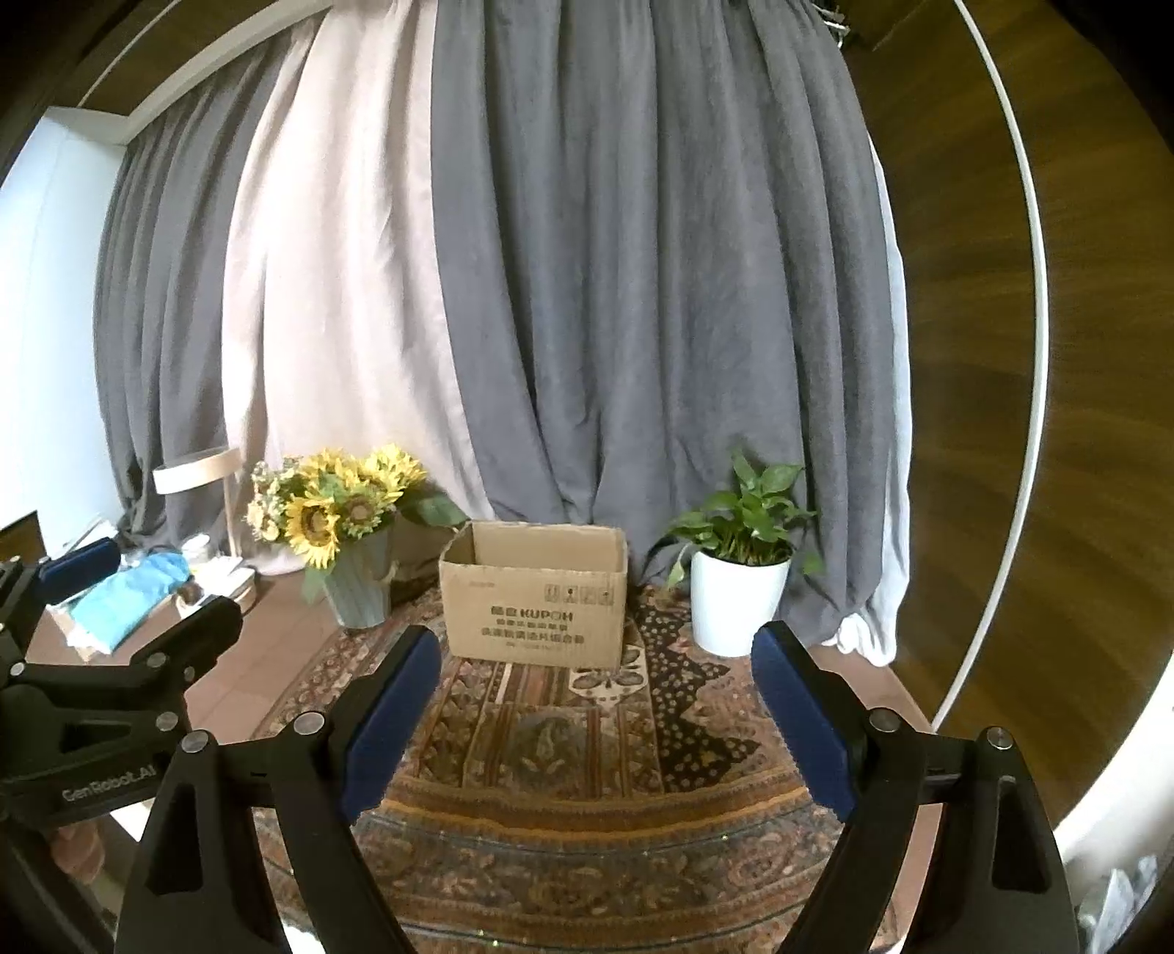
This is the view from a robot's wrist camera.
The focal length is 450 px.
**Check whether the width of the open cardboard box at pixel (537, 595) is under 330 mm.
Options: Yes | No**
Yes

**Estimate the camera's range to the white potted plant at pixel (741, 580).
Options: 540 mm | 281 mm | 1036 mm**
540 mm

**The open cardboard box at pixel (537, 595) vs the patterned rug at pixel (587, 771), which is nearer the lens?
Options: the patterned rug | the open cardboard box**
the patterned rug

